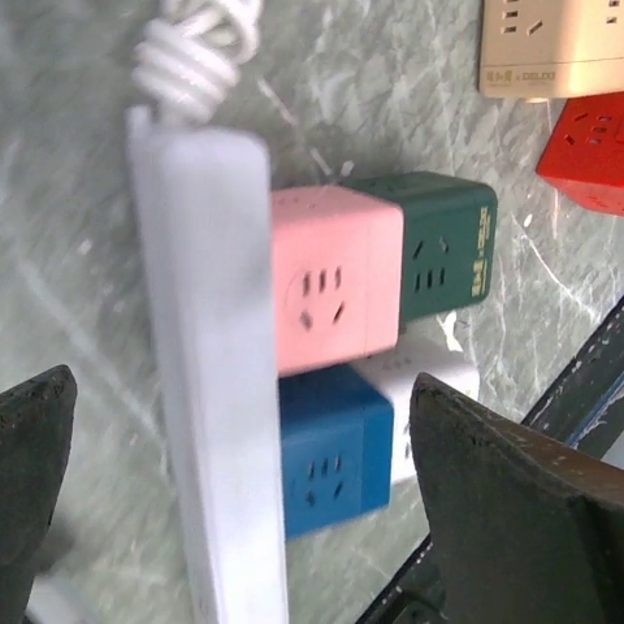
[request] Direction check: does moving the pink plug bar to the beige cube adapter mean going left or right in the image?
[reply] Right.
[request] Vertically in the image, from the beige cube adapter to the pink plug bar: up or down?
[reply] Down.
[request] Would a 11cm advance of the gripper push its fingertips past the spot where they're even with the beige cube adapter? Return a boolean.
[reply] False
